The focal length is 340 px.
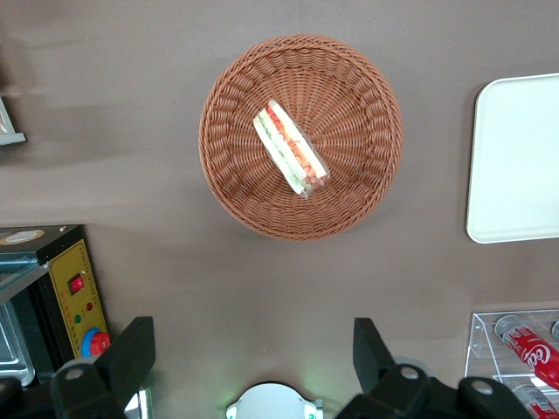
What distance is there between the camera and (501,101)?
51.4 centimetres

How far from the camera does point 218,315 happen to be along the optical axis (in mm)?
642

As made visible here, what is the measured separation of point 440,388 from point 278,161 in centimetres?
37.5

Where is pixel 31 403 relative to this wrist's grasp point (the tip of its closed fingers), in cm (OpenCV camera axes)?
(-6.1, 0.3, -6.5)

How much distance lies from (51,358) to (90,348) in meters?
0.065

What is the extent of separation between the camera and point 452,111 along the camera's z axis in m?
0.521

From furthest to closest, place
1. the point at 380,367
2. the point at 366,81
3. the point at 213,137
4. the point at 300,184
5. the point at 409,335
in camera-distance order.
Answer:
the point at 409,335 → the point at 213,137 → the point at 366,81 → the point at 300,184 → the point at 380,367

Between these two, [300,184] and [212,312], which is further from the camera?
[212,312]

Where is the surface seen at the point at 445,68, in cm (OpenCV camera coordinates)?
(24.5, -21.7, 50.2)

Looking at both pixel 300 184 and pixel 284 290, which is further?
pixel 284 290

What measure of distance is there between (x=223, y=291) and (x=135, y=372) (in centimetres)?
50.6

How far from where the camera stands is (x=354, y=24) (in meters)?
0.485

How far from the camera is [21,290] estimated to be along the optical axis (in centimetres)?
44.0

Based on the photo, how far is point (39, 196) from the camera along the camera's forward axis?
573mm

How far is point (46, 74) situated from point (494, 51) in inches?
26.42

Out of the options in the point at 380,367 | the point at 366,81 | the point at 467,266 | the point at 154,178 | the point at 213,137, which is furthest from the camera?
the point at 467,266

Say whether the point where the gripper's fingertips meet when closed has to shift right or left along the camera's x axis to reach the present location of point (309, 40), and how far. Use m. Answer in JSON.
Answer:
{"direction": "right", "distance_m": 0.048}

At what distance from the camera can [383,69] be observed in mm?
504

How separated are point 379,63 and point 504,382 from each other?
65.0cm

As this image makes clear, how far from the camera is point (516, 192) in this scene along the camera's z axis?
1.832 ft

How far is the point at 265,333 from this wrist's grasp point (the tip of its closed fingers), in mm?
522

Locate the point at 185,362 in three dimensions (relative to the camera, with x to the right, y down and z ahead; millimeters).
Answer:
(-194, 299, 678)

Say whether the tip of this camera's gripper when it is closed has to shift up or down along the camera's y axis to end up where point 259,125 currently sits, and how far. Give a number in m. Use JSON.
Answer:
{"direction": "up", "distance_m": 0.181}

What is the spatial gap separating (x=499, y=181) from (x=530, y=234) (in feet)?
0.386

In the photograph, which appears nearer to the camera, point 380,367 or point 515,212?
point 380,367

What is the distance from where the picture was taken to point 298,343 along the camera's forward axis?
25.98 inches

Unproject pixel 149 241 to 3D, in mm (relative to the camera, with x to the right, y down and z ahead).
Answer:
(-233, 48, 597)
